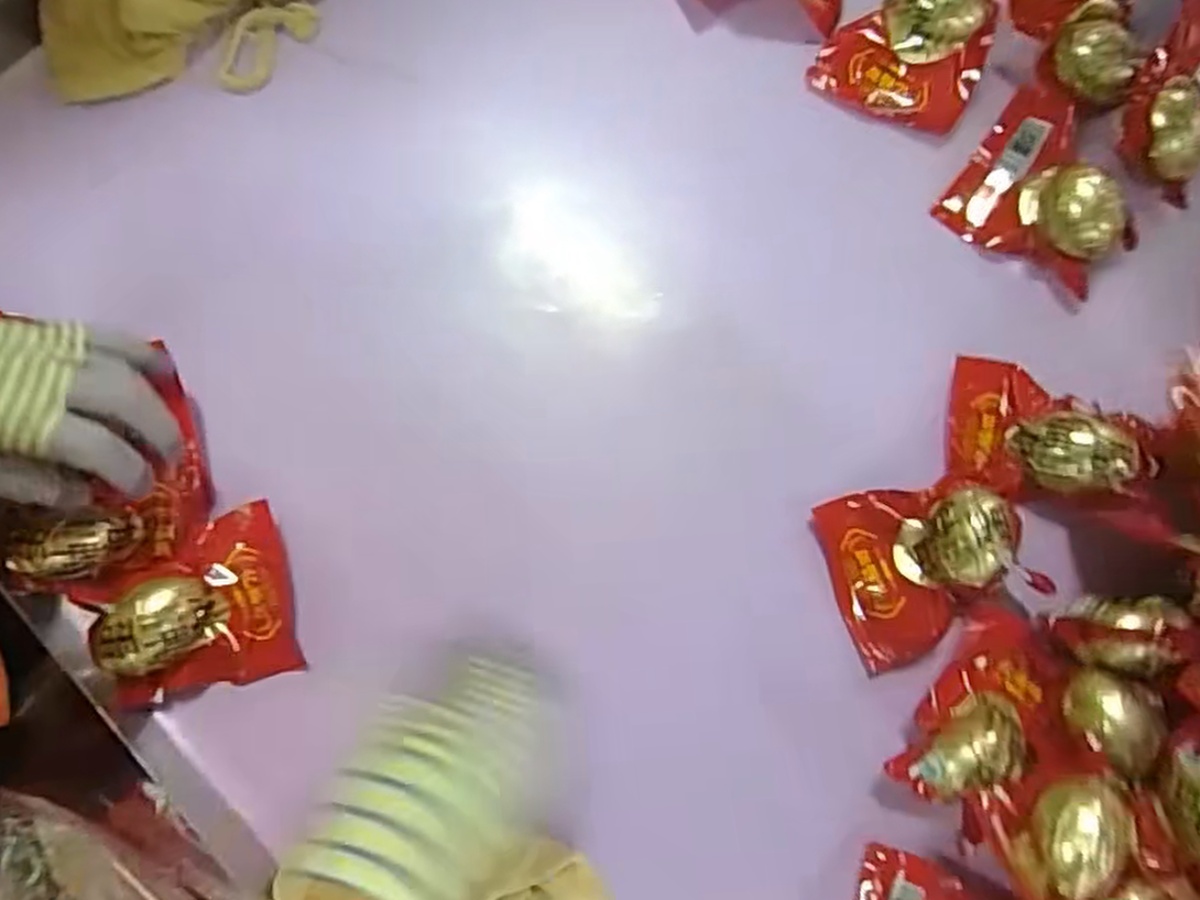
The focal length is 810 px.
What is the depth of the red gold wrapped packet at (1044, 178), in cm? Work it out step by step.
Edge pixels: (984, 135), (1135, 247)
Physical size ≈ 11.4 cm
Size in pixels = √((1135 − 984)² + (247 − 135)²) = 188 px
Distance from the camera = focal length × physical size ÷ size in pixels = 810 × 11.4 ÷ 188 = 49.1 cm
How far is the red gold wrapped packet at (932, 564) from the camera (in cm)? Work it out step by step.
Edge pixels: (836, 602), (1018, 510)
Physical size ≈ 11.4 cm
Size in pixels = √((1018 − 836)² + (602 − 510)²) = 204 px
Distance from the camera = focal length × physical size ÷ size in pixels = 810 × 11.4 ÷ 204 = 45.3 cm
